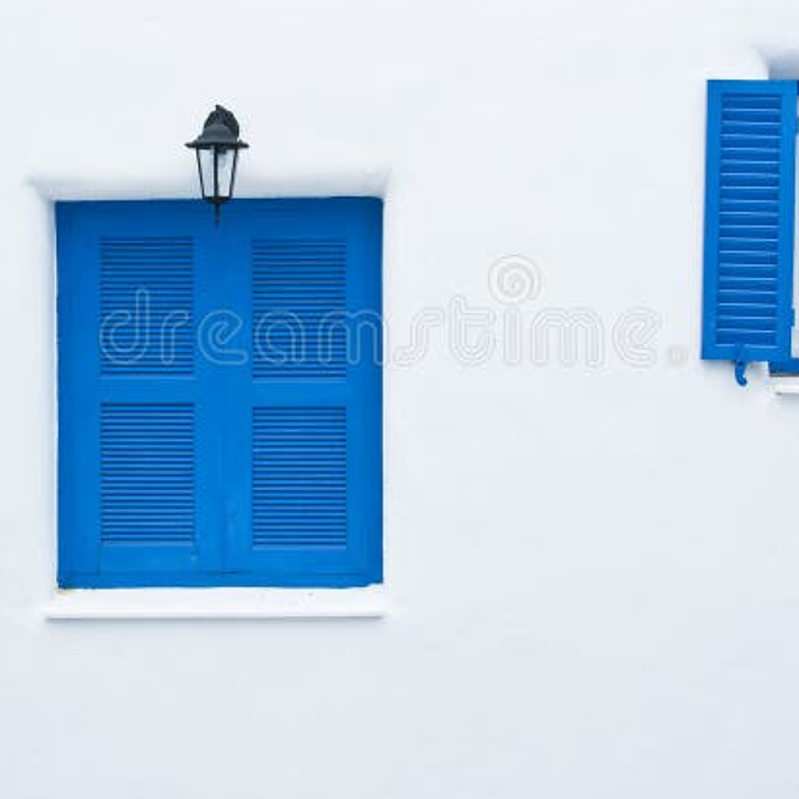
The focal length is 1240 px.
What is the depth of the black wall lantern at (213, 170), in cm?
335.5
